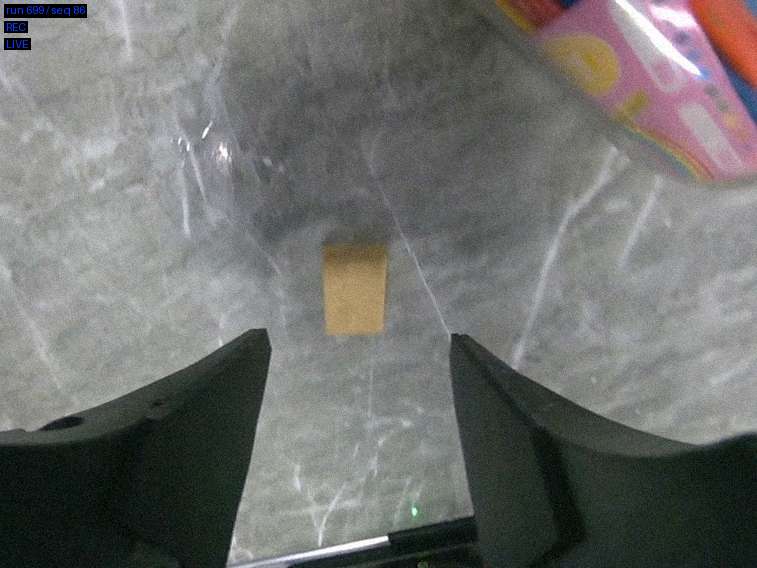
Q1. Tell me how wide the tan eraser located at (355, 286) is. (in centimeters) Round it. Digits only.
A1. 2

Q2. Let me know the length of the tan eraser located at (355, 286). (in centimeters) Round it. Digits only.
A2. 3

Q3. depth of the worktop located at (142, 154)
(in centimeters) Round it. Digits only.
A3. 14

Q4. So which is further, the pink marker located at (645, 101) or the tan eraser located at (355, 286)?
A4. tan eraser

